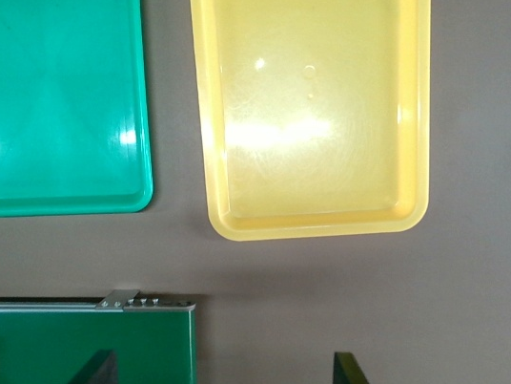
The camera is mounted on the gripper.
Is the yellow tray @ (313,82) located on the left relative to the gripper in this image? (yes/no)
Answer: no
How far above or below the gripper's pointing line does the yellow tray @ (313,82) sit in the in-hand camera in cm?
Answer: up: 20.0
